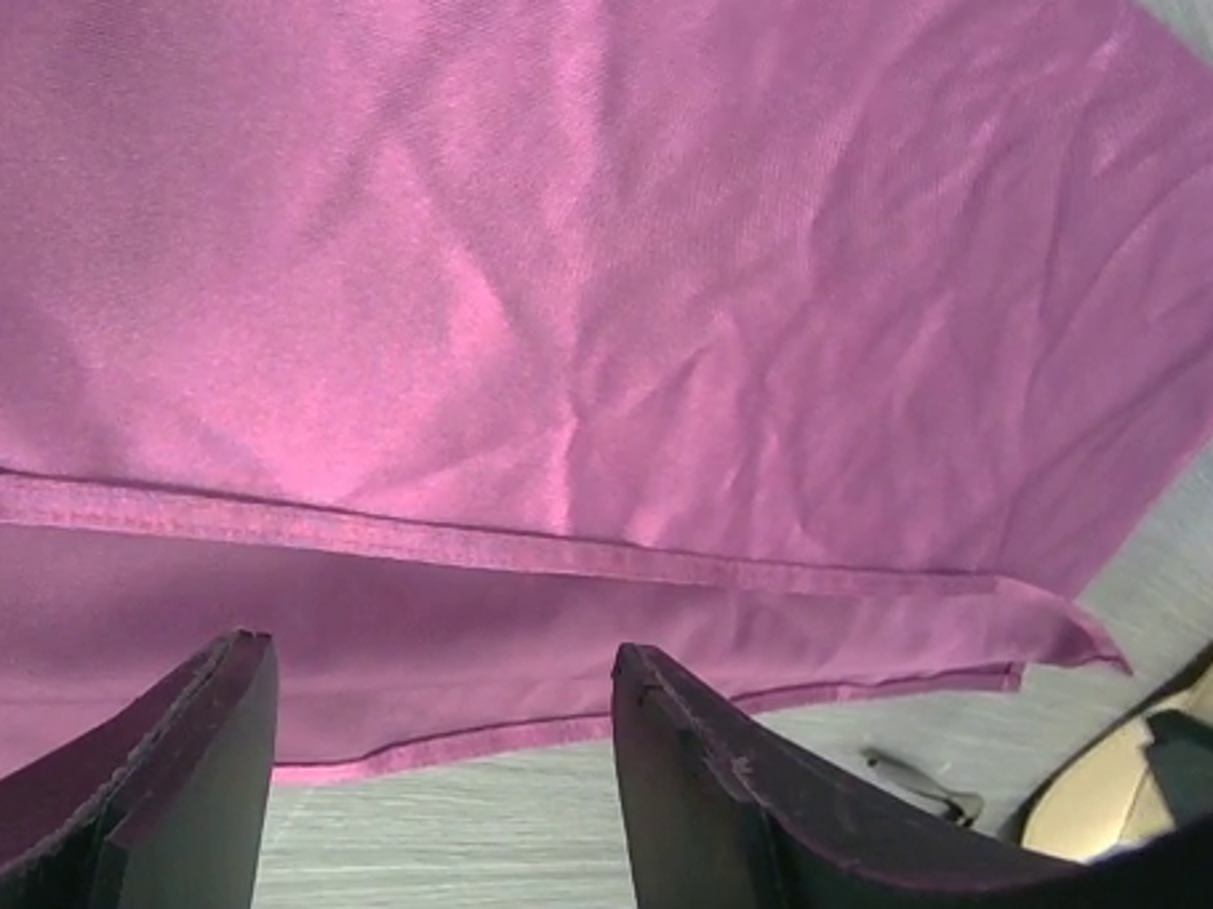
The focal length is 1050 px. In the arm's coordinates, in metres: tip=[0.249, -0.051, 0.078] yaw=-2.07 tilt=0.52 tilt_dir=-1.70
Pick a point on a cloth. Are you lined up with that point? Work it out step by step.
Cloth: pixel (470, 281)
Going straight down, the gripper lands at: (270, 413)
Gap right in the picture ~ 0.041 m
Gap up in the picture ~ 0.018 m
Picture right, in the arm's axes = (cos(yaw), sin(yaw)) = (cos(-2.07), sin(-2.07)) = (-0.479, -0.878)
Picture up, in the arm's axes = (-sin(yaw), cos(yaw)) = (0.878, -0.479)
Move = gap right * picture right + gap up * picture up = 0.041 * (-0.479, -0.878) + 0.018 * (0.878, -0.479) = (-0.004, -0.045) m
Target = tip + move = (0.249, -0.051) + (-0.004, -0.045) = (0.245, -0.096) m
Distance to move = sqrt((-0.004)**2 + (-0.045)**2) = 0.045 m
Lined up (within 0.02 m)? 0.045 >= 0.02, so no
